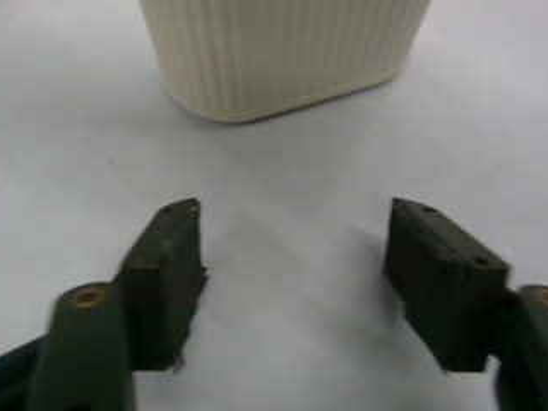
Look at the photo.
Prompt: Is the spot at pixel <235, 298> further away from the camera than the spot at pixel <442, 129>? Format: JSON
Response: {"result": false}

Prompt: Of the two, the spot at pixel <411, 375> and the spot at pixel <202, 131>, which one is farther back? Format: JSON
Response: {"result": "spot at pixel <202, 131>"}

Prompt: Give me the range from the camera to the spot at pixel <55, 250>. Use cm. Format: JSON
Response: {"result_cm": 11.1}

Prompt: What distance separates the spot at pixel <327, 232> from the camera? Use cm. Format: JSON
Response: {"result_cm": 11.7}

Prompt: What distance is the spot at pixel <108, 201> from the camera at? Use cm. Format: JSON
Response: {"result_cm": 12.0}

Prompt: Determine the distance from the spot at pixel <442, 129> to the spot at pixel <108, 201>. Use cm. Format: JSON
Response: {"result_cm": 11.9}

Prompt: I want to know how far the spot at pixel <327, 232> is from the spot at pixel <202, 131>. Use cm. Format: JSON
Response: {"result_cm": 5.8}

